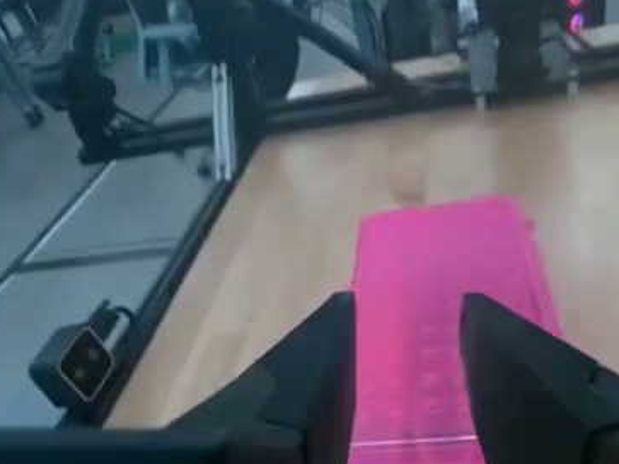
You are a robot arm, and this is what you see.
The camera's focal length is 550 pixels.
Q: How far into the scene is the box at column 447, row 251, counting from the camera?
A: 36.5 cm
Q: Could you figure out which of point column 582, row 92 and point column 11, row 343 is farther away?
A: Point column 11, row 343
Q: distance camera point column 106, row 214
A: 237.1 cm
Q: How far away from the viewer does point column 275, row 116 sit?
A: 76.9 cm
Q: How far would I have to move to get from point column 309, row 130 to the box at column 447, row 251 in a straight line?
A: 42.8 cm
